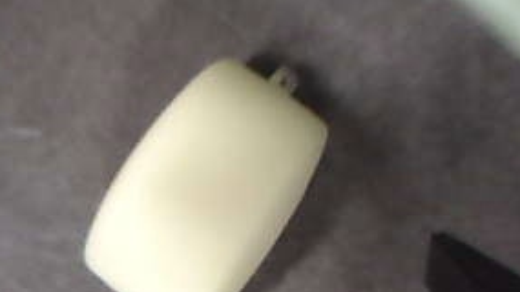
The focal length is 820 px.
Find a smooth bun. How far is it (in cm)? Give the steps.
Position in the image: (208, 199)
Edge pixels: (140, 138), (279, 237)
Size in the image = sqrt((279 - 140)**2 + (237 - 138)**2) = 171 px
Physical size ~ 3.7 cm
Distance from the camera = focal length * physical size / size in the image = 820 * 3.7 / 171 = 17.7 cm
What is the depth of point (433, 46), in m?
0.199
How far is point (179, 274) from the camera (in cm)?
17.4
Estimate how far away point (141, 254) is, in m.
0.177
